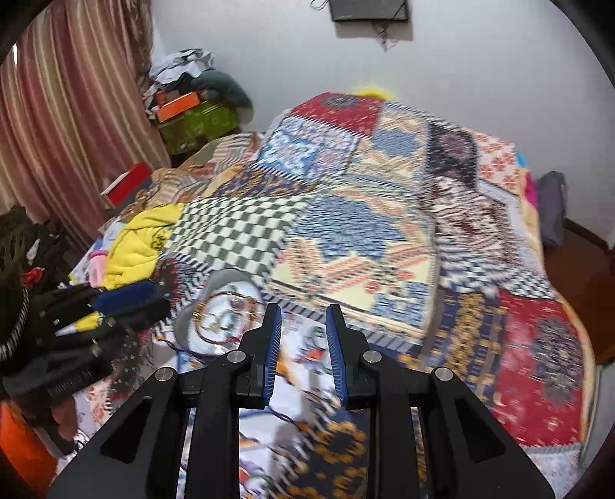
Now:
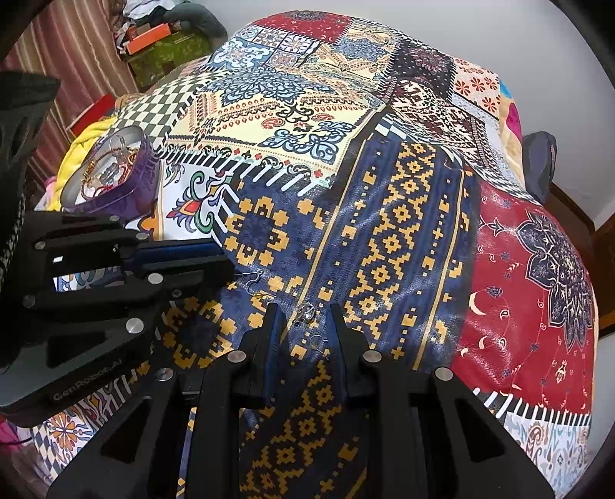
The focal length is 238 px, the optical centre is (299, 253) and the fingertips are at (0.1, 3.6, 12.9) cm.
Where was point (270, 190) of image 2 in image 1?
[382, 349]
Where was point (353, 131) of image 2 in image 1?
[430, 294]
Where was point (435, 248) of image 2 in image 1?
[479, 371]
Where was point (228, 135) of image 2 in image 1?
[340, 299]
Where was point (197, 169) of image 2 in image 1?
[316, 324]
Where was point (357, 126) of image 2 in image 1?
[431, 286]
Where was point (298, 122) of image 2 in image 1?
[390, 284]
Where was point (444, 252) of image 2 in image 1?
[484, 371]
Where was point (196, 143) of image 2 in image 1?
[310, 300]
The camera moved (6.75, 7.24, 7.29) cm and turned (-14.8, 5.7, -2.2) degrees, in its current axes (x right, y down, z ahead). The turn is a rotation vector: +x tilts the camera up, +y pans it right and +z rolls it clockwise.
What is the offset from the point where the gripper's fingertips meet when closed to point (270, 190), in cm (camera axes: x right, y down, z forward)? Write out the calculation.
Same point in image 1: (382, 349)
Lens distortion: too large to triangulate
Estimated depth ≈ 13.8 cm
Right of the camera = (x − centre x) × depth / focal length = (270 − 299) × 13.8 / 238 = -1.7 cm
Down from the camera = (y − centre y) × depth / focal length = (190 − 253) × 13.8 / 238 = -3.7 cm
Offset = (right, down, depth) − fingertips = (-1.7, -3.7, 13.8) − (0.1, 3.6, 12.9) = (-1.8, -7.3, 0.9) cm
Between the fingers? no
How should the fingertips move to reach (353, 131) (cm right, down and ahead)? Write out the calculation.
Same point in image 1: (430, 294)
Lens distortion: too large to triangulate
Estimated depth ≈ 14.6 cm
Right of the camera ≈ 3.7 cm
Down from the camera ≈ -8.4 cm
Offset = (right, down, depth) − fingertips = (3.7, -8.4, 14.6) − (0.1, 3.6, 12.9) = (3.6, -12.0, 1.7) cm
Between the fingers? no
